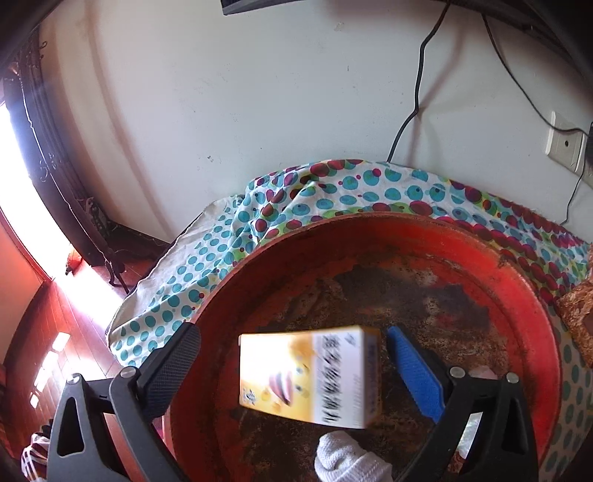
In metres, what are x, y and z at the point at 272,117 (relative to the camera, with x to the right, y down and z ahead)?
(-0.041, -0.273, 0.389)

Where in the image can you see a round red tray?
(526, 297)

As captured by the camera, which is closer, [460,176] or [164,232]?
[460,176]

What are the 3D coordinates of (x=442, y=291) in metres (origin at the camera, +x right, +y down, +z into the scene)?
(0.146, 0.035, 0.186)

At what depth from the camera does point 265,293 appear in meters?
0.214

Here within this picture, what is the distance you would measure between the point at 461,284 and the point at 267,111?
17.07 inches

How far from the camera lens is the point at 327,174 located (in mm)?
328

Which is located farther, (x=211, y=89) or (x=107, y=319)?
(x=107, y=319)

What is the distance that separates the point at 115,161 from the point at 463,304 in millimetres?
1326

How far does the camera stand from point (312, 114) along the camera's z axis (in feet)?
1.159

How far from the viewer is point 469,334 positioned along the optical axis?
150 mm

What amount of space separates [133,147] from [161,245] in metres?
0.675

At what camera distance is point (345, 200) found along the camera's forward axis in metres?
0.306

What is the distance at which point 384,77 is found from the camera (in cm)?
24.8

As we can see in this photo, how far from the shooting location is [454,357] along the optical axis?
0.142 meters

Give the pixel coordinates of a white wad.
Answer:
(345, 460)

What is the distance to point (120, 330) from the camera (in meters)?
0.364

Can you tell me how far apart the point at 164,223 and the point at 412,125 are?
1076mm

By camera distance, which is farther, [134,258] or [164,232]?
[134,258]
